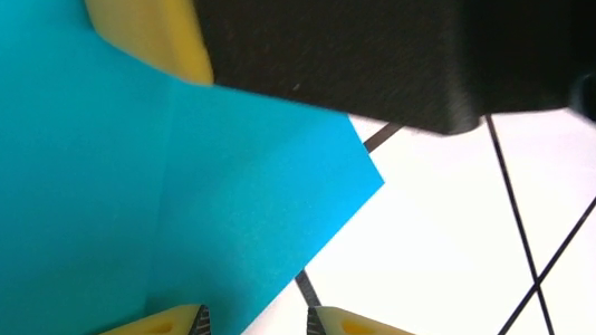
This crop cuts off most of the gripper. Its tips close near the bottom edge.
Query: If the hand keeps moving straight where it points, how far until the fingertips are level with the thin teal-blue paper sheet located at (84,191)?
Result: 0.8 cm
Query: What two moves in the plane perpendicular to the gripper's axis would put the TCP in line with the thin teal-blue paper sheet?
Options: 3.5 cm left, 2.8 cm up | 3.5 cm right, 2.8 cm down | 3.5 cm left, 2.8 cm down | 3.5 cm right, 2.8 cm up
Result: 3.5 cm left, 2.8 cm up
